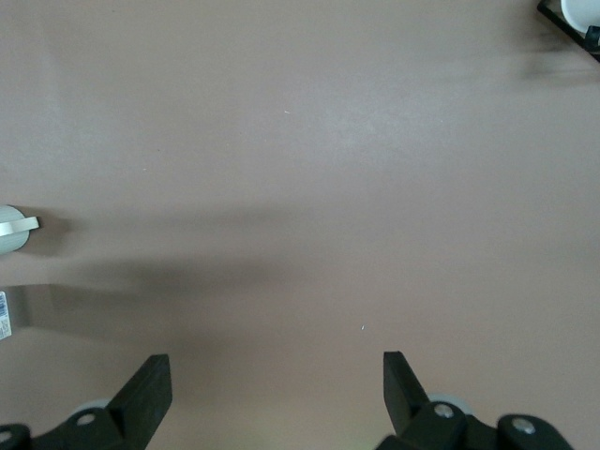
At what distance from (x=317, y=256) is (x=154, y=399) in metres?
0.461

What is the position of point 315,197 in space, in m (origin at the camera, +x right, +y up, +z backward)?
(0.020, 0.046, -0.569)

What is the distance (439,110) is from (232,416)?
62.1 centimetres

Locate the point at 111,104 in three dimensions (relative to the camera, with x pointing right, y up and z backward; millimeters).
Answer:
(-291, 186, -548)

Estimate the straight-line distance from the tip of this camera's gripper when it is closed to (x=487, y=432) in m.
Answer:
0.089

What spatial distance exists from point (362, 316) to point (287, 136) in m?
0.317

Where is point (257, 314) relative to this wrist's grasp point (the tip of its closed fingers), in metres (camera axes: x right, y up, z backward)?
(-0.065, -0.088, -0.444)

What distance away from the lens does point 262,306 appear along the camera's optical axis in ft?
1.987

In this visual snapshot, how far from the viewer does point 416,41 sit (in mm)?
522

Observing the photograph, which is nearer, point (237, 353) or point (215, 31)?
point (215, 31)

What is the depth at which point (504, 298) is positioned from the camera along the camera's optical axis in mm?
594

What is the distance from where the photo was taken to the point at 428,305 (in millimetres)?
599

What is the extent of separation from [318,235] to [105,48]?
16.75 inches

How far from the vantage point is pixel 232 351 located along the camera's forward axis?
2.041 feet

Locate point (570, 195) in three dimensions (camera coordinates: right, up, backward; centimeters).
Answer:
(41.8, 4.8, -56.0)

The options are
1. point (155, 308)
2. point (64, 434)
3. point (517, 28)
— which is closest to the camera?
point (64, 434)

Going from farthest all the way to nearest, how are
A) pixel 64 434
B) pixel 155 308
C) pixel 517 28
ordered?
pixel 155 308 > pixel 517 28 > pixel 64 434

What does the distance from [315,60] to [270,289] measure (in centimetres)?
36.1

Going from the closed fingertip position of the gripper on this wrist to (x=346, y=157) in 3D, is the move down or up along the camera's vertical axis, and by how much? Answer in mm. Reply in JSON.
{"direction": "up", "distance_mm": 166}

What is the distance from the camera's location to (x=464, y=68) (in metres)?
0.528

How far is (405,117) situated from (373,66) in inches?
3.50

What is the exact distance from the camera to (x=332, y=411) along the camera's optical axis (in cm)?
64.1

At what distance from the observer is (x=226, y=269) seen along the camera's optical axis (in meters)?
0.594

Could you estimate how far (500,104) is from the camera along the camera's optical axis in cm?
53.6

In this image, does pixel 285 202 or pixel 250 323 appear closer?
pixel 285 202

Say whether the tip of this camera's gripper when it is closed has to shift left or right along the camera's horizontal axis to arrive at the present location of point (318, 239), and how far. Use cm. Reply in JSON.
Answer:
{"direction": "right", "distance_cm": 3.6}
